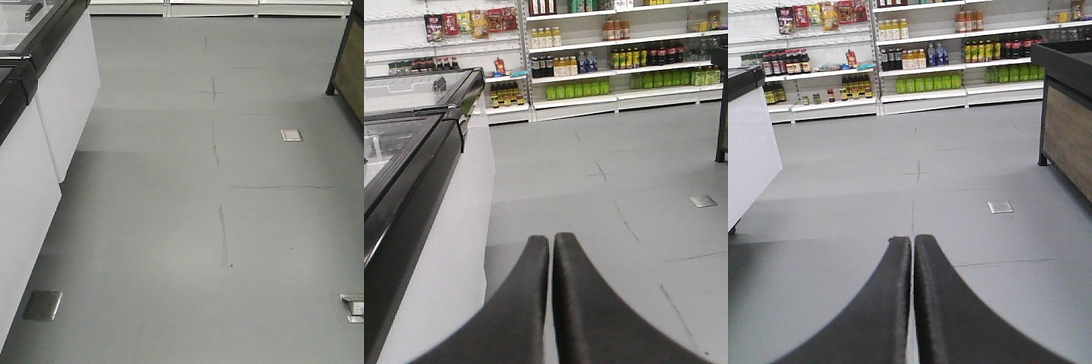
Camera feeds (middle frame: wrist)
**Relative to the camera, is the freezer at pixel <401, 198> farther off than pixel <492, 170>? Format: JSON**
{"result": false}

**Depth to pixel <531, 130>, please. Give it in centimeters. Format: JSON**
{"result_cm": 370.3}

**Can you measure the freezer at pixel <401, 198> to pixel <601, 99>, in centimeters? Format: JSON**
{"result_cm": 371.3}

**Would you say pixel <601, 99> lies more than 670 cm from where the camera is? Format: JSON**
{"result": false}

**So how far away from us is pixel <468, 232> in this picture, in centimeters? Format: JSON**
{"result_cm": 94.6}

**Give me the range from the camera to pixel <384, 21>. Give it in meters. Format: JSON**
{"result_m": 3.828}

